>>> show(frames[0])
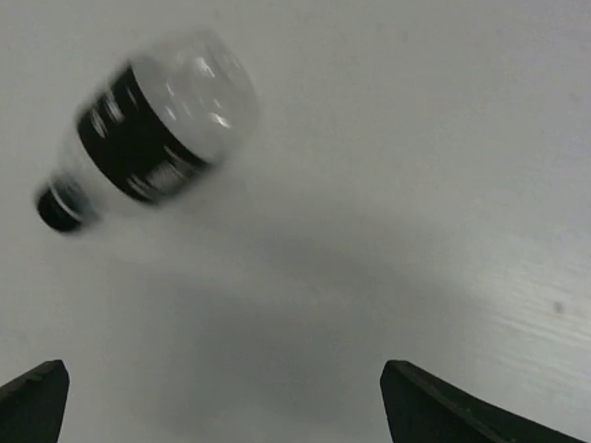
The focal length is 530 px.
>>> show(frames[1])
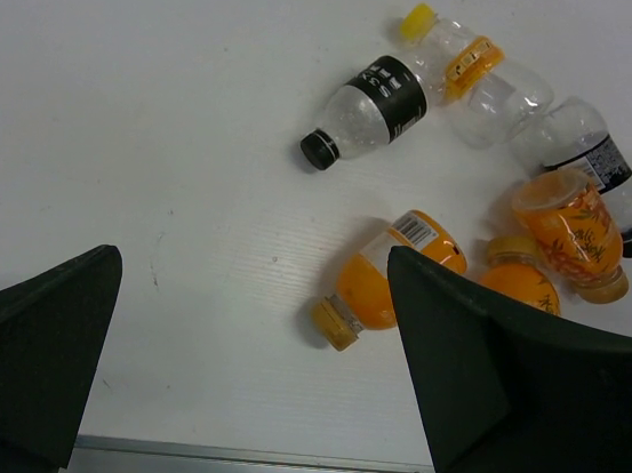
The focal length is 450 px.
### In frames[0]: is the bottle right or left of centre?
left

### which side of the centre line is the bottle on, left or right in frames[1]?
right

